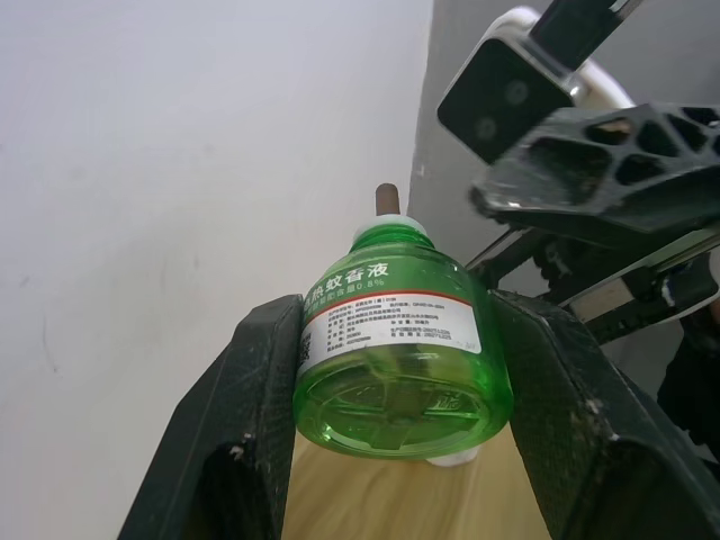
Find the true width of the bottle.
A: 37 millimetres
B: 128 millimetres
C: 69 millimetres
A
